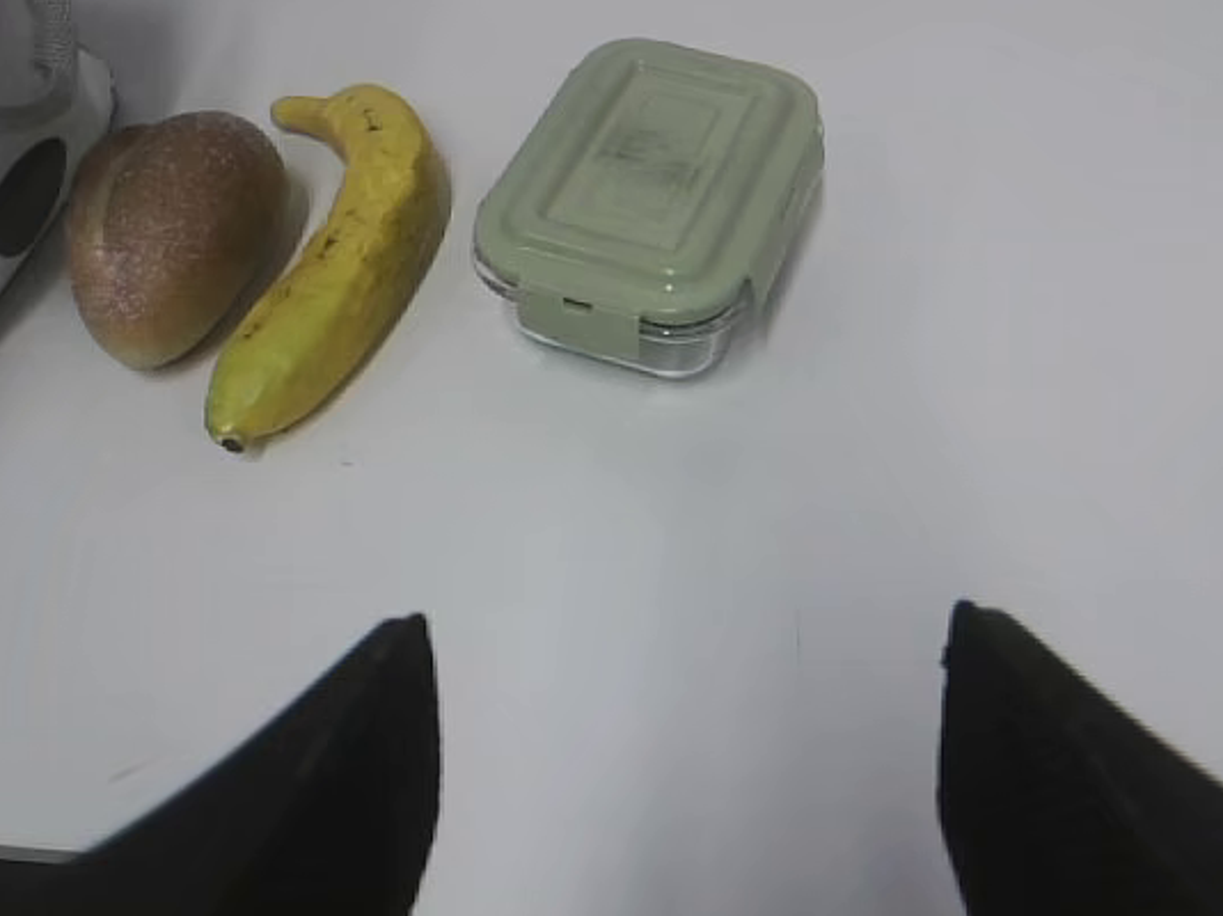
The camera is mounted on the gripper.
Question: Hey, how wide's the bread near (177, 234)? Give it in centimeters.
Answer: Looks like 10.0 cm.

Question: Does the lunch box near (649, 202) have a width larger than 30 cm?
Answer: no

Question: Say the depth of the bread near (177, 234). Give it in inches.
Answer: I'd estimate 15.8 in.

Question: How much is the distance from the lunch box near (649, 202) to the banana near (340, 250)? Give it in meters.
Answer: Best guess: 0.118 m.

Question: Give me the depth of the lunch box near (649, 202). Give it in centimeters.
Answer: Somewhere near 40.5 cm.

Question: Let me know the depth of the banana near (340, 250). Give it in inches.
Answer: I'd say 16.5 in.

